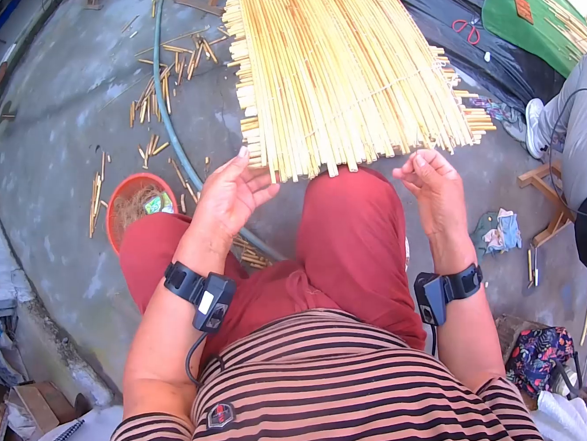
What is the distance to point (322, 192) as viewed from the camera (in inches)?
14.50

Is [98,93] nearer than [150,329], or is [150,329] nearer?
[150,329]

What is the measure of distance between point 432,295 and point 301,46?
1.522 feet

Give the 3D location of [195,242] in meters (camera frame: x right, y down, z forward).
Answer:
(-0.117, 0.026, 0.311)

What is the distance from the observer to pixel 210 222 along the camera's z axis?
320 mm

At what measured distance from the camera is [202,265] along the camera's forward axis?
310 millimetres

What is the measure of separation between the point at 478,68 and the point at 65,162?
169.7 centimetres

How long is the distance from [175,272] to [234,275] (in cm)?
16.8

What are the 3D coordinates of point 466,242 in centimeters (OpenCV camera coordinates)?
(21.4, 2.8, 28.6)

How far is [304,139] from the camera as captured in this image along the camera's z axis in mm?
381

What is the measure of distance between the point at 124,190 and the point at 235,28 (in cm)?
55.4

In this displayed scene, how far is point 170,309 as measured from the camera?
11.02 inches

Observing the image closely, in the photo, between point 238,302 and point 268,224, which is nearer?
point 238,302

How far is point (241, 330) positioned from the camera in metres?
0.38

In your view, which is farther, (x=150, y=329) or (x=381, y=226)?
(x=381, y=226)

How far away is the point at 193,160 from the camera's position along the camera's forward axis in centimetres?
77.2

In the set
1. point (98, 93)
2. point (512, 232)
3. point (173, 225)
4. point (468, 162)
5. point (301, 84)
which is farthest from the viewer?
point (98, 93)

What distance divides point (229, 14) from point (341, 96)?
0.39 m

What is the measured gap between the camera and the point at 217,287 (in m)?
0.28

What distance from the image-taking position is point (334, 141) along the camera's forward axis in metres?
0.38

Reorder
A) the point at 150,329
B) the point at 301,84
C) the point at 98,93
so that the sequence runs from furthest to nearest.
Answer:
the point at 98,93 > the point at 301,84 > the point at 150,329

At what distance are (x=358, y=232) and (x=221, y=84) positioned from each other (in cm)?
72.0

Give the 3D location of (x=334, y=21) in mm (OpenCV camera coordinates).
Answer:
(88, -410, 450)
